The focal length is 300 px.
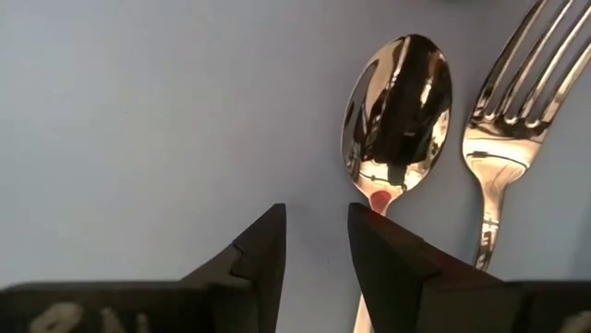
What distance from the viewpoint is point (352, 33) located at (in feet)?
0.361

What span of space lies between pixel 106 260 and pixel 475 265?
0.145 m

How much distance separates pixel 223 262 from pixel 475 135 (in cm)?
9.4

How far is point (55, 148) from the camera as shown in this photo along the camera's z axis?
0.124 m

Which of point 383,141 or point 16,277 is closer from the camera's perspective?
point 383,141

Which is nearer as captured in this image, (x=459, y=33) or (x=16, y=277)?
(x=459, y=33)

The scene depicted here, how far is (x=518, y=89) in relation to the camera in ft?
0.338

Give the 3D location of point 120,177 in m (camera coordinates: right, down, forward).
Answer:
(-0.071, 0.004, 0.121)

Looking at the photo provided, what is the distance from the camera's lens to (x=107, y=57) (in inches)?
4.71

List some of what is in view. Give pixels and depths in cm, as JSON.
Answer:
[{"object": "spoon", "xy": [399, 111], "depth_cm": 10.0}]

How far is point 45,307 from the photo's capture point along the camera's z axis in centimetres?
3.3

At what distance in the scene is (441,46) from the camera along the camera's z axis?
10.6cm

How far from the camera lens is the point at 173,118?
0.118 m

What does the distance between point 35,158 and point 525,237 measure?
195 mm

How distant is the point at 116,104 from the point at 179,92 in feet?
0.089

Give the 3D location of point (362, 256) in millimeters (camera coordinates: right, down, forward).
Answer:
(21, 27, 91)

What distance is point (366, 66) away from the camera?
0.345ft
